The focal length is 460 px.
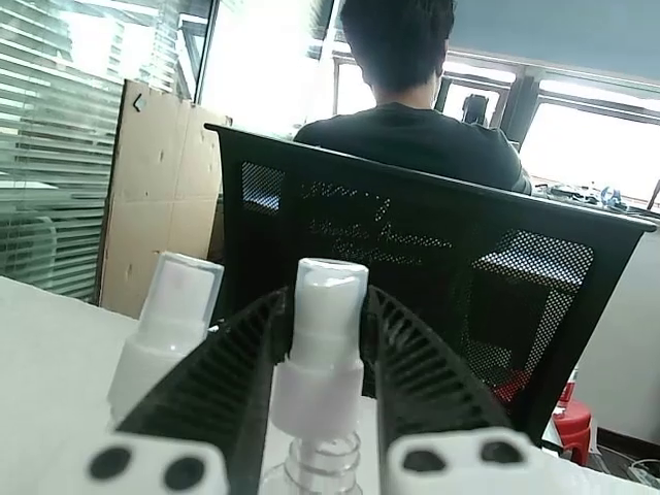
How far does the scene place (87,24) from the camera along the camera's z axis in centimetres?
96.0

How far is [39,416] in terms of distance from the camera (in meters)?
0.29

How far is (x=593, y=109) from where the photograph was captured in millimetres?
1850

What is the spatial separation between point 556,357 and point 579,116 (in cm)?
172.0

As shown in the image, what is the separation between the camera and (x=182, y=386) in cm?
9.3

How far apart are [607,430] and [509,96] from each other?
1.34 m

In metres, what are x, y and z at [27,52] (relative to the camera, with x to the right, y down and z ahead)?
(-0.579, -0.363, 0.858)

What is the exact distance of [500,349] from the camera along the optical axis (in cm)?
48.4

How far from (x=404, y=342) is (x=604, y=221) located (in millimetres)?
364

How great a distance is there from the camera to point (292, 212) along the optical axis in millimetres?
511

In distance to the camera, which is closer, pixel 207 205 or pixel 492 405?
pixel 492 405

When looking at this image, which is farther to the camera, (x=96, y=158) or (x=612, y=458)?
(x=612, y=458)

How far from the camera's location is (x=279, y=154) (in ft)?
1.60

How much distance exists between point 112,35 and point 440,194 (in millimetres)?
930

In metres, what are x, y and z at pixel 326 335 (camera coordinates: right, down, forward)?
(-0.004, 0.025, 0.132)

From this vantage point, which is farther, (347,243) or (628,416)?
(628,416)

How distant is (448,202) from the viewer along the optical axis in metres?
0.44

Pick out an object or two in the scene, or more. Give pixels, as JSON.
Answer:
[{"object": "clear bottle", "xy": [316, 469]}]
